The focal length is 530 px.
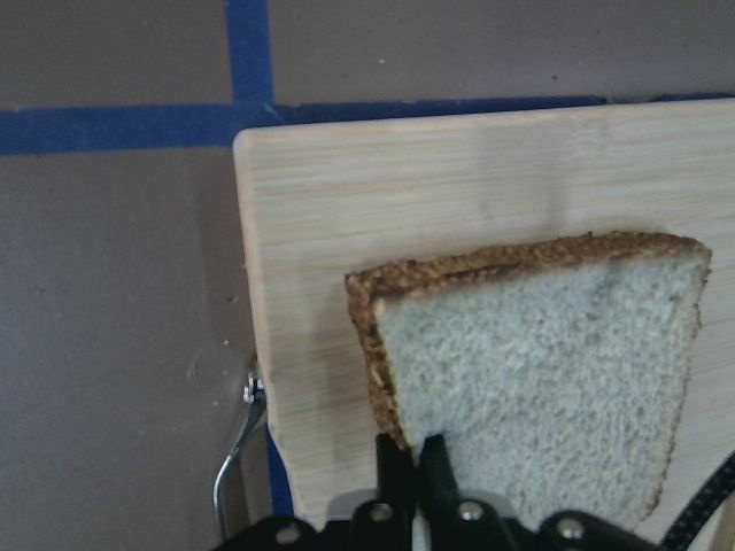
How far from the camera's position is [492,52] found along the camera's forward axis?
0.480 ft

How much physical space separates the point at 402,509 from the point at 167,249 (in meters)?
0.084

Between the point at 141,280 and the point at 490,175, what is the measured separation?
9.5cm

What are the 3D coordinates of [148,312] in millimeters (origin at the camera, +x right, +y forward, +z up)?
(-57, 138, -10)

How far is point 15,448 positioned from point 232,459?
0.183 feet

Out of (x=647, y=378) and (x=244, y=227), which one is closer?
(x=244, y=227)

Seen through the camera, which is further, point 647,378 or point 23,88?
point 647,378

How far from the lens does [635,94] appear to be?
0.164 m

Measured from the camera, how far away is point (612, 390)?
0.505ft

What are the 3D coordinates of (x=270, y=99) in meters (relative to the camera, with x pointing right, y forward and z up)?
(-0.025, 0.132, 0.044)

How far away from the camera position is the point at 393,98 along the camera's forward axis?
0.464 ft

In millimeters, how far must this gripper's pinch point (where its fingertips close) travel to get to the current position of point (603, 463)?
58

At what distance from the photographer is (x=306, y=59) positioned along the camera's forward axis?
5.20 inches

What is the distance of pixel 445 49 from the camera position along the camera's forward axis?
142 millimetres

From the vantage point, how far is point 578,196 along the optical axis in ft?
0.499

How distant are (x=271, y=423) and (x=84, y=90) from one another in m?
0.094

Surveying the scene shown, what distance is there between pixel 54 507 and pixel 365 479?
0.086 meters

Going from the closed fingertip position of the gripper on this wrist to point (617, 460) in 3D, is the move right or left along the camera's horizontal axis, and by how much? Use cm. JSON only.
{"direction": "right", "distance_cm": 6.3}

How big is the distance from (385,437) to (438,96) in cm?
9.7

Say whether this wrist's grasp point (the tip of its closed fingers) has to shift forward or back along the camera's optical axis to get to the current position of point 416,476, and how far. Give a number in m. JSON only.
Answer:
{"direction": "back", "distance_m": 0.023}

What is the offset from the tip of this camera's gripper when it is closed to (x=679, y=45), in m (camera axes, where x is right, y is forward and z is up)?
(0.084, 0.004, 0.129)

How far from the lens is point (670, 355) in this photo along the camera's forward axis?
157mm

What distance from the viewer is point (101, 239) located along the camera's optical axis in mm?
130

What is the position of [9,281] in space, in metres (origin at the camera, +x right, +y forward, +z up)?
(-0.086, 0.126, -0.001)

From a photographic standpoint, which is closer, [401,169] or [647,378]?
[401,169]
